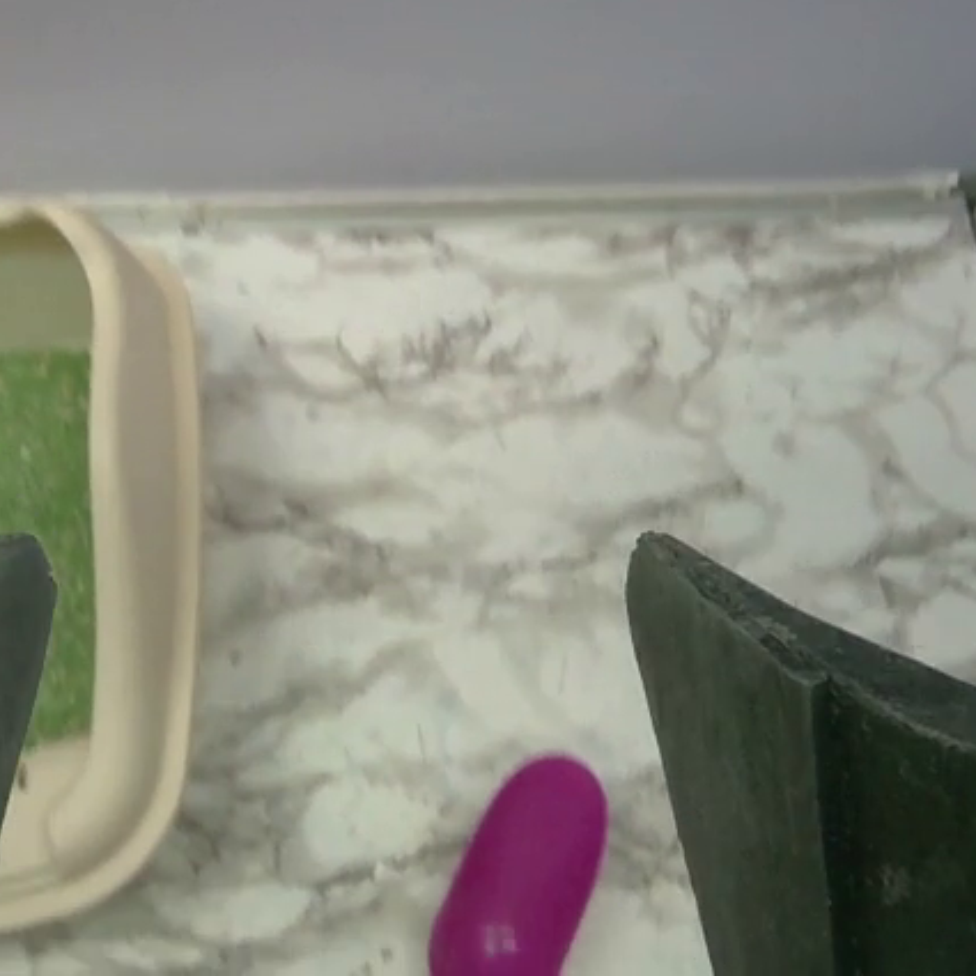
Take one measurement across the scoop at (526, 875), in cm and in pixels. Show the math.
Actual size ≈ 5.6 cm
Endpoints: (467, 852), (586, 900)
Size in the image = √((586 - 467)² + (900 - 852)²) = 128 px
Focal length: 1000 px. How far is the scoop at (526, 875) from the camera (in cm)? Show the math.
Distance from the camera = focal length × actual size / size in the image = 1000 × 5.6 / 128 = 43.8 cm
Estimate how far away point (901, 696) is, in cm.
8.5
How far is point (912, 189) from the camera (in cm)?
65.8
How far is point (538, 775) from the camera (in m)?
0.458
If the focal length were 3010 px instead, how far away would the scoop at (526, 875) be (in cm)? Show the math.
Distance from the camera = focal length × actual size / size in the image = 3010 × 5.6 / 128 = 131.7 cm
